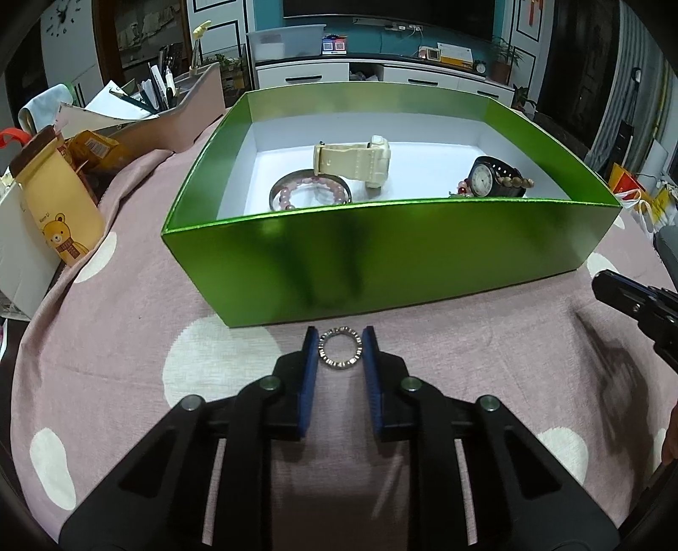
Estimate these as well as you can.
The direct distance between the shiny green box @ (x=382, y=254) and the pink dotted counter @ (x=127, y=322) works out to 16.9 cm.
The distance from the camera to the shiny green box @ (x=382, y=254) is 10.1 cm.
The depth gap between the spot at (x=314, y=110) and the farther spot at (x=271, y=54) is 97.1 cm.
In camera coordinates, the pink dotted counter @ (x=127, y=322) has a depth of 13.1 cm.
